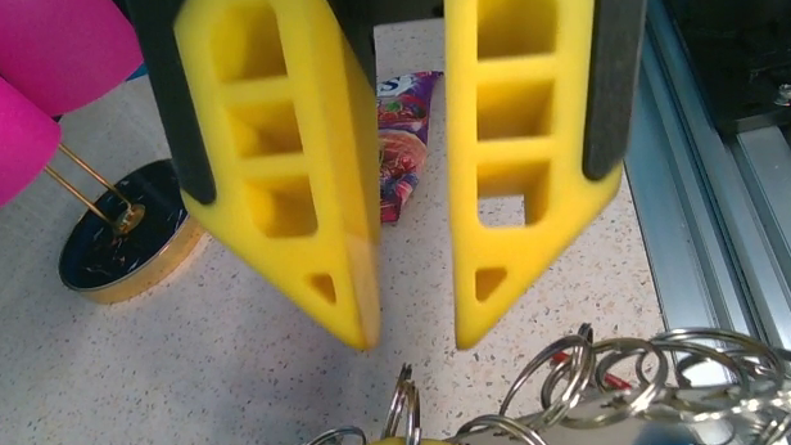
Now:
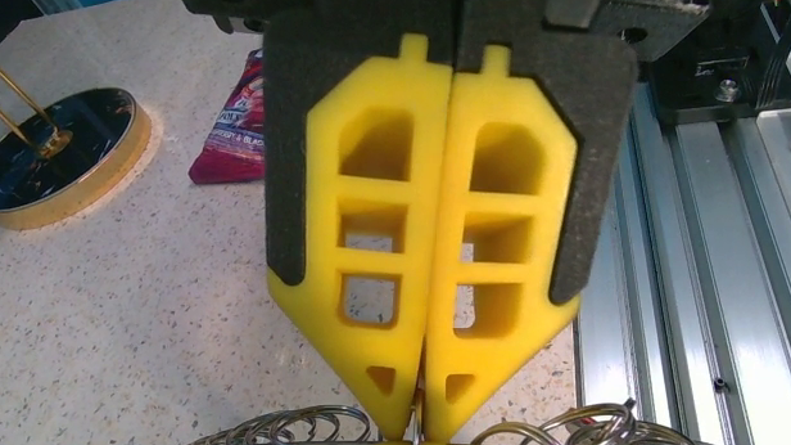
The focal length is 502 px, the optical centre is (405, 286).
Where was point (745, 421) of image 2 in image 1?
out of view
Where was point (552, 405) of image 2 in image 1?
hidden
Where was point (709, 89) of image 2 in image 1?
[767, 95]
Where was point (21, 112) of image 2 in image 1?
[93, 189]
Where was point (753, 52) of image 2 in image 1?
out of view
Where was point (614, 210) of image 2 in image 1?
[689, 226]
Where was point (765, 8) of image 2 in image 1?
out of view
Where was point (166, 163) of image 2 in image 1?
hidden
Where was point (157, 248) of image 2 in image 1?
[244, 309]
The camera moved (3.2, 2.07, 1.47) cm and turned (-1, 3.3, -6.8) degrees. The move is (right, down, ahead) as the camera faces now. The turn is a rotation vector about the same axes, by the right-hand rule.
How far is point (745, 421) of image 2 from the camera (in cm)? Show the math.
Same point in image 1: out of view, so can't triangulate
Depth ≈ 19.8 cm
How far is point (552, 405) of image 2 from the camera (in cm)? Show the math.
Same point in image 1: hidden, so can't triangulate
Depth ≈ 21.8 cm
